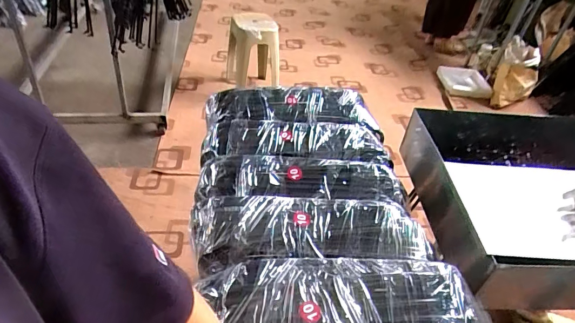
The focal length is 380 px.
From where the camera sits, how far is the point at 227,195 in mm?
600

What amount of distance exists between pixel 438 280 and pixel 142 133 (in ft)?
6.092

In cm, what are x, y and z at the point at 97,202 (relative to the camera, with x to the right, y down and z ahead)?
(-11.7, 2.5, 23.3)

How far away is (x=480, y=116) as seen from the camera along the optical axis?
87.2cm

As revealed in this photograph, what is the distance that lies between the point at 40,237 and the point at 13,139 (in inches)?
1.98

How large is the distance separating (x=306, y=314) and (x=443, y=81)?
2.607m

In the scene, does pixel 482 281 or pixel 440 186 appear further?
pixel 440 186

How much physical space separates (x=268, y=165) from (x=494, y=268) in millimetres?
375

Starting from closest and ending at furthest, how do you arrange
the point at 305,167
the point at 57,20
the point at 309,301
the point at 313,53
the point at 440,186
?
the point at 309,301 < the point at 305,167 < the point at 440,186 < the point at 57,20 < the point at 313,53

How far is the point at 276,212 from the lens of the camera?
56.1 cm

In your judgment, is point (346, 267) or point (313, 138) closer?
point (346, 267)

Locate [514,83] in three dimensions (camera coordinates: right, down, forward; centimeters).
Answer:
(146.2, -50.0, 244.5)

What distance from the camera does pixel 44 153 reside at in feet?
0.626

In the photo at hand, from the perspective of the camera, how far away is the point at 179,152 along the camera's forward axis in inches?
79.19

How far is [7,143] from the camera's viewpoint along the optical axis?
6.73 inches

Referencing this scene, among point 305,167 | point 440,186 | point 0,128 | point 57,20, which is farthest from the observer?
point 57,20

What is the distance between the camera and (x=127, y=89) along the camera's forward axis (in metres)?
2.062

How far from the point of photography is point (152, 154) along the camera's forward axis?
2059 millimetres

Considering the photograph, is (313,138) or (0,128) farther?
(313,138)

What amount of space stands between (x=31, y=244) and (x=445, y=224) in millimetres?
770

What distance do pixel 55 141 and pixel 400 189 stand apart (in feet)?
1.901

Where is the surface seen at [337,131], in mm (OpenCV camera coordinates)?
(98, -59, 745)

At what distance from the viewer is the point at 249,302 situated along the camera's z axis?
1.466ft
